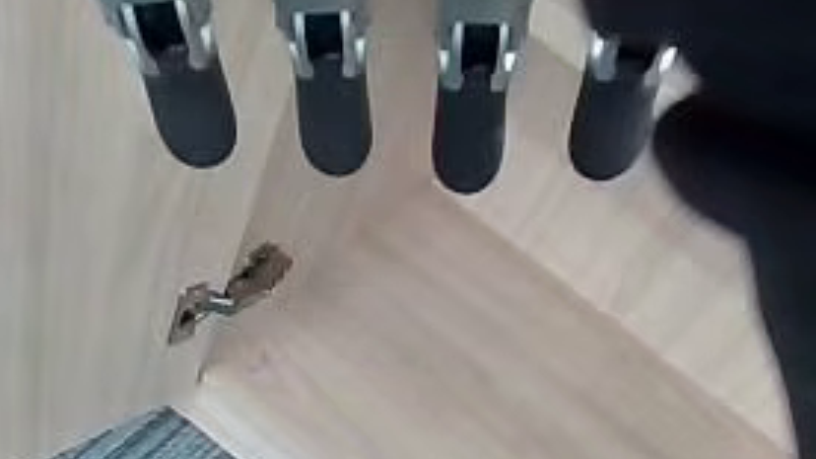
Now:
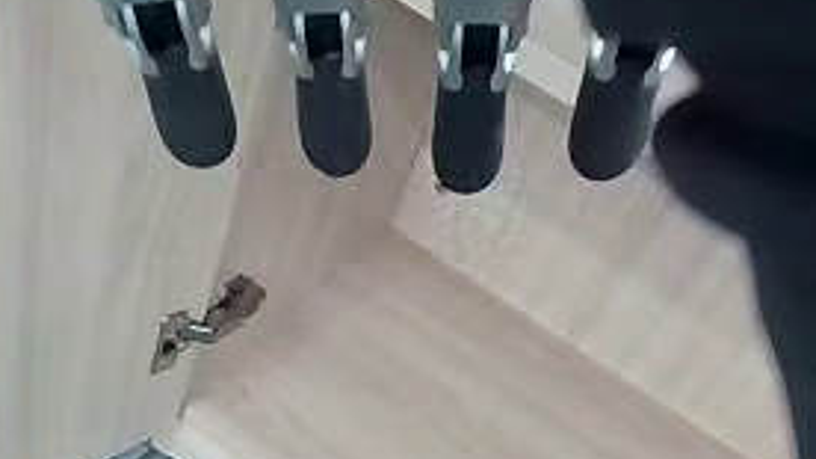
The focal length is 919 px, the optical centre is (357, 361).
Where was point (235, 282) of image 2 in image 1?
[260, 251]
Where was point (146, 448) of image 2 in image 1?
[162, 410]
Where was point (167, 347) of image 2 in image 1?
[185, 318]
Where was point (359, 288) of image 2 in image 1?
[393, 247]
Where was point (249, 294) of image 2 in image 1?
[274, 263]
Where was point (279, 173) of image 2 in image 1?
hidden
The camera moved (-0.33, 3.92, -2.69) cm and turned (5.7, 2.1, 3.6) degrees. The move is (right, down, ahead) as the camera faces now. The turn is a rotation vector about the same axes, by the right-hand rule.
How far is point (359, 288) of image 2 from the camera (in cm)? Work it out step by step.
Same point in image 1: (393, 247)
Lens distortion: small
With the camera's turn undone = (393, 247) rotated by (-5.7, -2.1, -3.6) degrees = (355, 338)
Shift in y = 338 − 288 = 50 px
Pixels from centre = 338 − 361 = -23 px
Depth = (focal length × move down − pixels from centre × move ahead) ÷ shift = (919 × 3.92 − (-23) × (-2.69)) ÷ 50 = (3602.48 − 61.87) ÷ 50 = 3540.61 ÷ 50 = 70.8 cm
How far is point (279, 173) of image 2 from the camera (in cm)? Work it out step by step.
Same point in image 1: hidden, so can't triangulate
Depth by eye ≈ 52.6 cm
